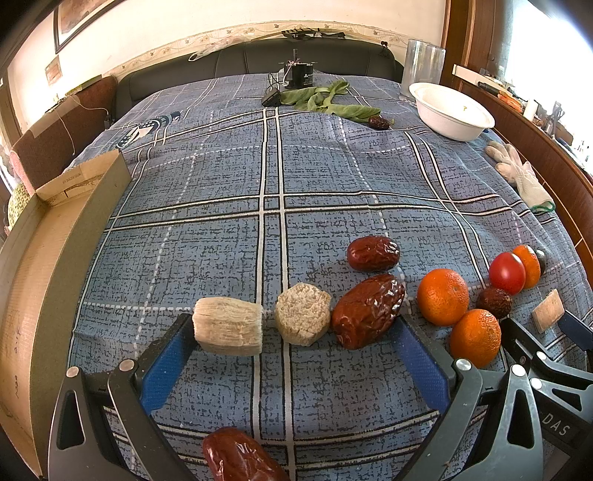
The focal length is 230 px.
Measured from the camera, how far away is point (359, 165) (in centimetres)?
19.5

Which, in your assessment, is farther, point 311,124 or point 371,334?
point 311,124

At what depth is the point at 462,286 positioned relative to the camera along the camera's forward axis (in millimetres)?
98

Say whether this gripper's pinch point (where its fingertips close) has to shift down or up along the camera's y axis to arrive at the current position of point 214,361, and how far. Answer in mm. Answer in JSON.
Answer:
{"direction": "down", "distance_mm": 22}

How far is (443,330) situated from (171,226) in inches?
7.71

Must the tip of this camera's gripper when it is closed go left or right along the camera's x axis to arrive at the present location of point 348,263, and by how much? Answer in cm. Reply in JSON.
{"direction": "right", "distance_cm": 3.2}

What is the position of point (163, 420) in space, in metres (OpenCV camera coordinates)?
(-0.068, 0.087, 0.077)

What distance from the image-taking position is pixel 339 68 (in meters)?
0.901

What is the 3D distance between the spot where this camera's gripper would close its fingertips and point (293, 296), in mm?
28

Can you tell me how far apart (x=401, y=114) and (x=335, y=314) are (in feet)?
1.150

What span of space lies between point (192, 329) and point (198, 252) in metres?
0.057

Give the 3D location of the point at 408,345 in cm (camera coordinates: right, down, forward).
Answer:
(4.9, 4.2, 8.4)

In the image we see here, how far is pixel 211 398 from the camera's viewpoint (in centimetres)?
8.8

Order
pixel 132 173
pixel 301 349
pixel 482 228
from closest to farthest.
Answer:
pixel 301 349
pixel 482 228
pixel 132 173

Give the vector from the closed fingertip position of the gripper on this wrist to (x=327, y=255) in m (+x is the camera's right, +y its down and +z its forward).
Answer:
(0.019, -0.031, 0.008)

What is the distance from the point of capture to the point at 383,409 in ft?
0.275

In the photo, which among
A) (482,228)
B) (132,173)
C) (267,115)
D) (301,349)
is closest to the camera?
(301,349)

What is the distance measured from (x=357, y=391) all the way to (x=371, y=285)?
53 mm

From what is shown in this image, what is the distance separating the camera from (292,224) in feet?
0.500

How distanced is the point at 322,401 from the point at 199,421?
61 mm

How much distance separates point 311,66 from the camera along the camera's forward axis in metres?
0.338

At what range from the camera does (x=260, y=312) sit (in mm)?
94

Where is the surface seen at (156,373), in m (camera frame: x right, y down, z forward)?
(-0.051, 0.046, 0.063)

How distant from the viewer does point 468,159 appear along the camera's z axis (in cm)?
22.4

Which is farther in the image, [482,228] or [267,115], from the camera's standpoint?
[267,115]
